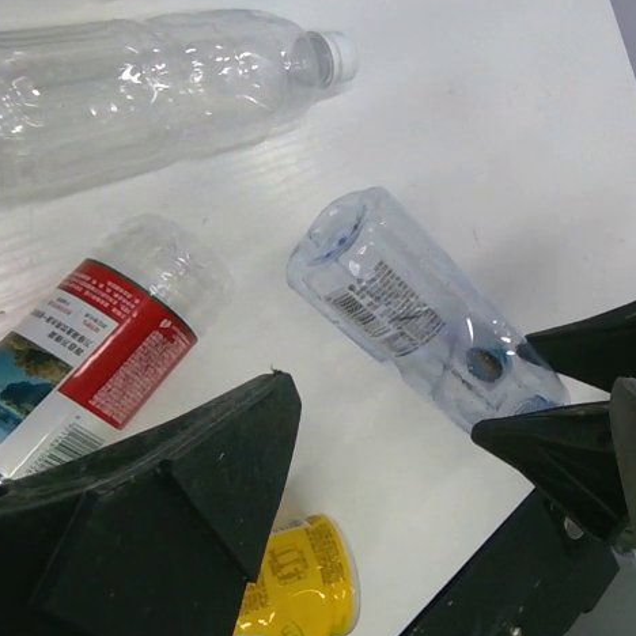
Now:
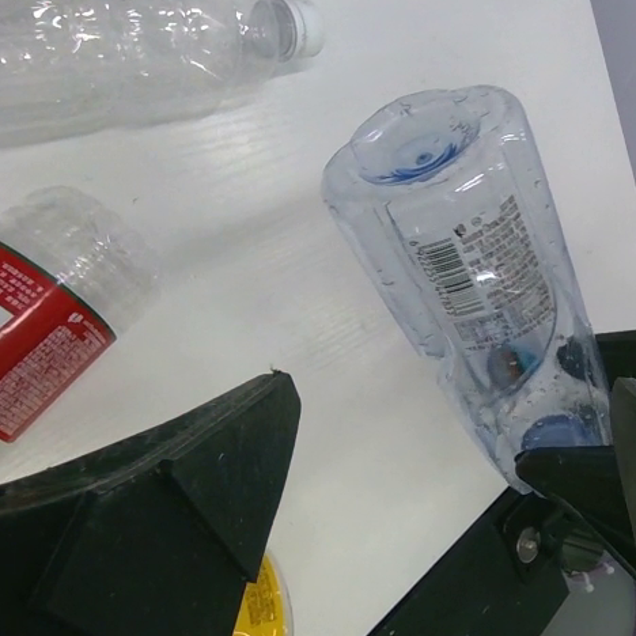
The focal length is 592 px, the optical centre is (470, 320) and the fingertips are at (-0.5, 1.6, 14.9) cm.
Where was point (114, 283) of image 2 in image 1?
[194, 292]
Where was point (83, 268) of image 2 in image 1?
[169, 281]
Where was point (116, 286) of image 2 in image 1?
[195, 295]
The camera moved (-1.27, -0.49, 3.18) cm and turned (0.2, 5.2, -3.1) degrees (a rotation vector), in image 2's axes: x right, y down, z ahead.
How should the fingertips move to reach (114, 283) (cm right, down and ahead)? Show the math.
Match in image 1: (194, 292)
Lens distortion: small
Without the rotation = (194, 292) rotated by (-0.2, -5.2, 3.1) degrees = (128, 276)
Shift in x = 128 − 114 = 14 px
Pixels from centre = 128 − 470 = -342 px
Depth = (focal length × move right − pixels from centre × move ahead) ÷ shift = (592 × (-1.27) − (-342) × 3.18) ÷ 14 = (-751.84 − (-1087.56)) ÷ 14 = 335.72 ÷ 14 = 24.0 cm
Right of the camera = (x − centre x) × depth ÷ focal length = (114 − 470) × 24.0 ÷ 592 = -14.4 cm
Down from the camera = (y − centre y) × depth ÷ focal length = (283 − 320) × 24.0 ÷ 592 = -1.5 cm
Offset = (right, down, depth) − fingertips = (-14.4, -1.5, 24.0) − (-0.5, 1.6, 14.9) = (-13.9, -3.1, 9.1) cm
Would closing now pinch that exact spot? no
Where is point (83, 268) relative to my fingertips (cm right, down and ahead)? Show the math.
Match in image 1: (169, 281)
Lens distortion: small
Without the rotation = (169, 281) rotated by (-0.2, -5.2, 3.1) degrees = (101, 263)
Shift in x = 101 − 83 = 18 px
Pixels from centre = 101 − 470 = -369 px
Depth = (focal length × move right − pixels from centre × move ahead) ÷ shift = (592 × (-1.27) − (-369) × 3.18) ÷ 18 = (-751.84 − (-1173.42)) ÷ 18 = 421.58 ÷ 18 = 23.4 cm
Right of the camera = (x − centre x) × depth ÷ focal length = (83 − 470) × 23.4 ÷ 592 = -15.3 cm
Down from the camera = (y − centre y) × depth ÷ focal length = (268 − 320) × 23.4 ÷ 592 = -2.1 cm
Offset = (right, down, depth) − fingertips = (-15.3, -2.1, 23.4) − (-0.5, 1.6, 14.9) = (-14.8, -3.7, 8.5) cm
Would closing now pinch that exact spot? no
